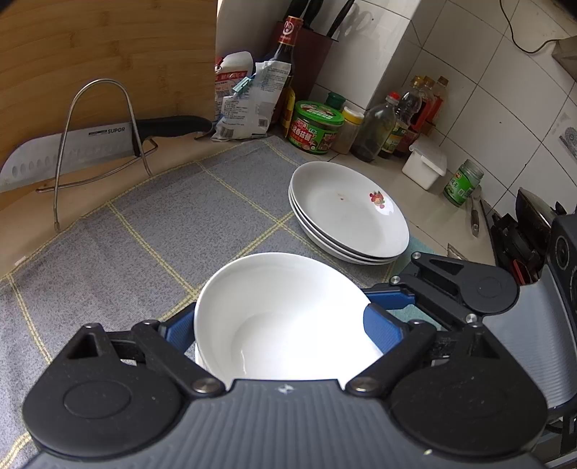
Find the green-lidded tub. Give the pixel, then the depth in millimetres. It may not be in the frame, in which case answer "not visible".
(314, 126), 463 mm
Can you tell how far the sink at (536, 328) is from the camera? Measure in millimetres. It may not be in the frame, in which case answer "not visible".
not visible
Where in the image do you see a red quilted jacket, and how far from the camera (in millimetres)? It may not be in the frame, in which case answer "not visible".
not visible
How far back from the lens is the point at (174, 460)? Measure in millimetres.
34 mm.
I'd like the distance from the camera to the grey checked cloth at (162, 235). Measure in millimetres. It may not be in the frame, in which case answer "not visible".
269 mm.
